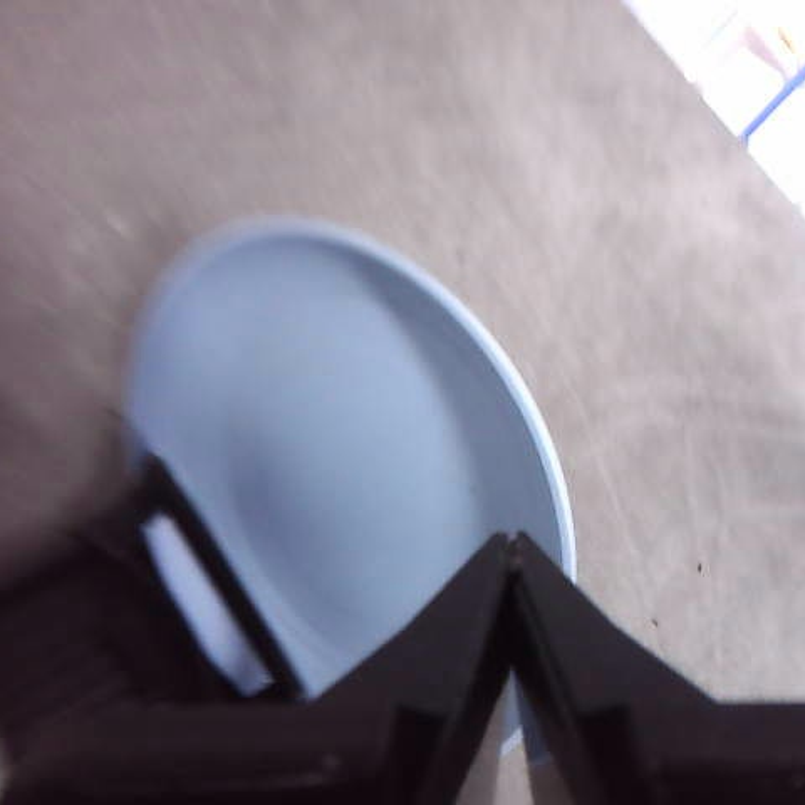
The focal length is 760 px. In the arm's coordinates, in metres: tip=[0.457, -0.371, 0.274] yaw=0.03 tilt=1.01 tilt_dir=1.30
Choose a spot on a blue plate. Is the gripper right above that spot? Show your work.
Blue plate: at (331, 421)
Where the gripper would land: (252, 783)
Gap right in the image ≈ -0.009 m (measured in the arm's xy plane; from this camera angle, the point appears right of the landing spot)
Gap up in the image ≈ 0.110 m
Image right, in the arm's axes = (cos(yaw), sin(yaw)) = (cos(0.03), sin(0.03)) = (1.000, 0.030)
Image up, in the arm's axes = (-sin(yaw), cos(yaw)) = (-0.030, 1.000)
Move = gap right × image right + gap up × image up = -0.009 × (1.000, 0.030) + 0.110 × (-0.030, 1.000) = (-0.012, 0.110) m
Target = tip + move = (0.457, -0.371) + (-0.012, 0.110) = (0.445, -0.261) m
Length of the move = √((-0.012)² + 0.110²) = 0.111 m
Lined up (within 0.02 m)? 0.111 ≥ 0.02, so no
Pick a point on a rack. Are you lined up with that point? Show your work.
Rack: at (61, 623)
Where the gripper would land: (252, 783)
Gap right in the image ≈ -0.085 m
Gap up in the image ≈ 0.054 m
Image right, in the arm's axes = (cos(yaw), sin(yaw)) = (cos(0.03), sin(0.03)) = (1.000, 0.030)
Image up, in the arm's axes = (-sin(yaw), cos(yaw)) = (-0.030, 1.000)
Move = gap right × image right + gap up × image up = -0.085 × (1.000, 0.030) + 0.054 × (-0.030, 1.000) = (-0.087, 0.051) m
Target = tip + move = (0.457, -0.371) + (-0.087, 0.051) = (0.370, -0.320) m
Length of the move = √((-0.087)² + 0.051²) = 0.101 m
Lined up (within 0.02 m)? 0.101 ≥ 0.02, so no
